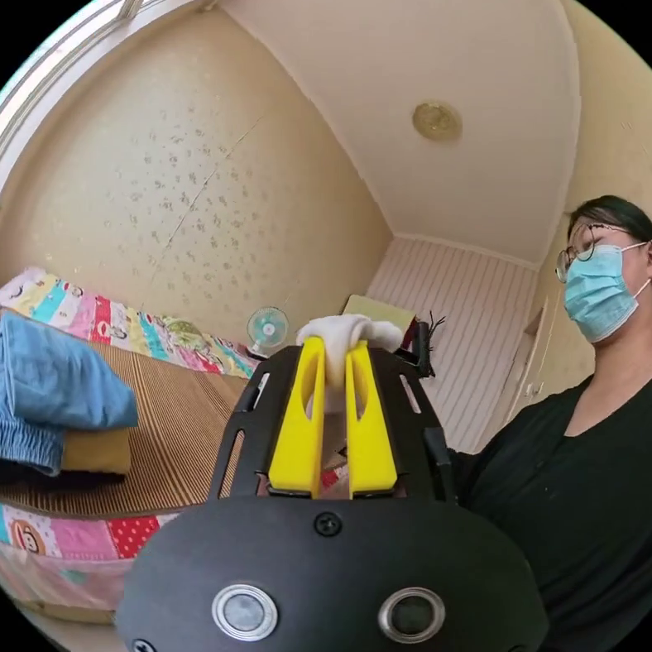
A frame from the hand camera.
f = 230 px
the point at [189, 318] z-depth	2.06 metres
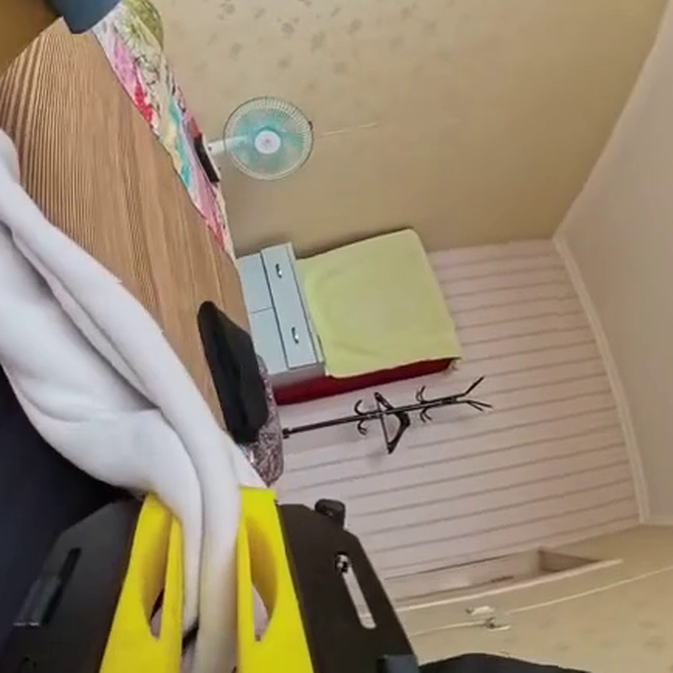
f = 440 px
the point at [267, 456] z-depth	1.53 metres
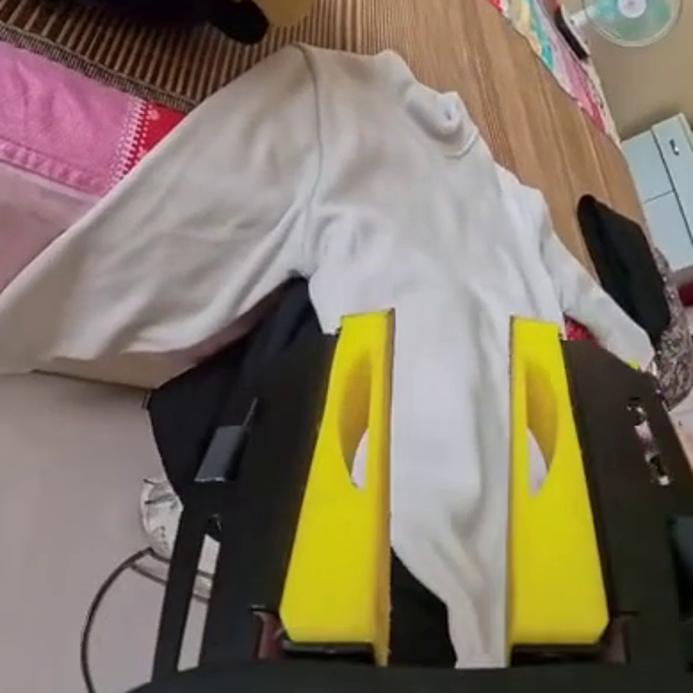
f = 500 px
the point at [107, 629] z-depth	0.88 metres
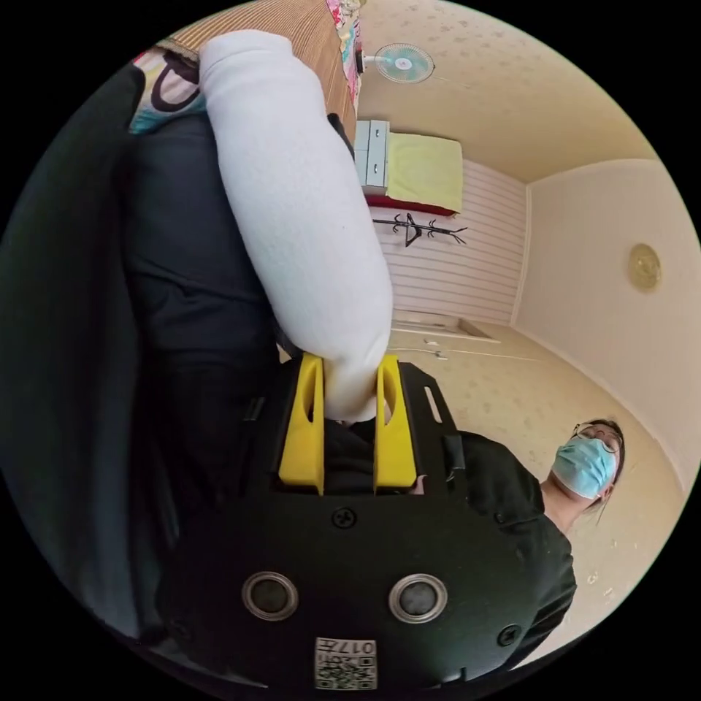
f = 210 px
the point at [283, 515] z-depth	0.05 metres
